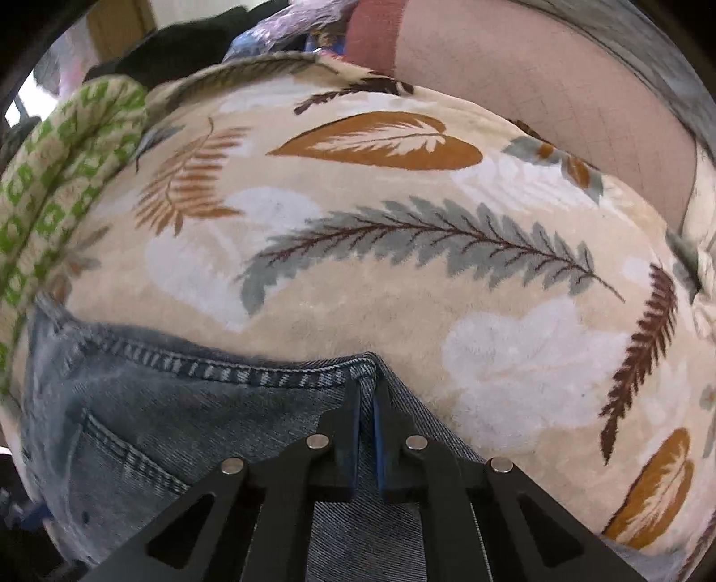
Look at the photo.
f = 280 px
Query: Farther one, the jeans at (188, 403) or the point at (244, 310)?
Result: point at (244, 310)
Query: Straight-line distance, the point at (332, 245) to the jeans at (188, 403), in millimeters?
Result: 117
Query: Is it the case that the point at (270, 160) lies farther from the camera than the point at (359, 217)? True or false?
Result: True.
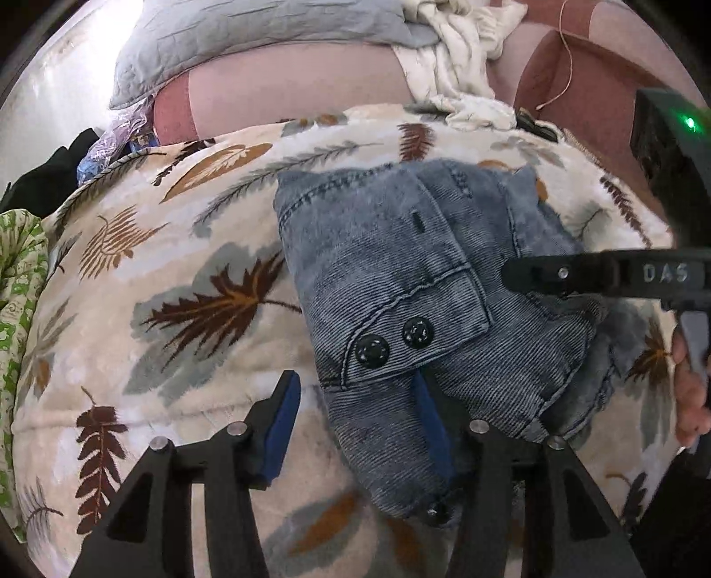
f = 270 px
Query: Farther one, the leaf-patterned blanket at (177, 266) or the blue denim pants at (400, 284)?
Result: leaf-patterned blanket
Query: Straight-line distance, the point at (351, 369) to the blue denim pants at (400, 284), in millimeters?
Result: 43
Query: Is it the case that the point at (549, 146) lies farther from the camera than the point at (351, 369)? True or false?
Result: True.
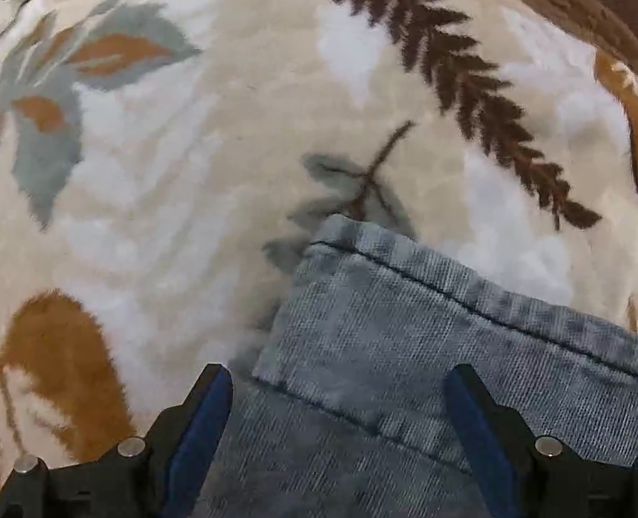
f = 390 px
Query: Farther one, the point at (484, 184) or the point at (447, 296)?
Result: point at (484, 184)
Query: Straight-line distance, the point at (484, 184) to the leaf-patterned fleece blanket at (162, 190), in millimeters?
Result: 141
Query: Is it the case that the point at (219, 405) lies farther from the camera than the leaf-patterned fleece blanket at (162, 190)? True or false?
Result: False.
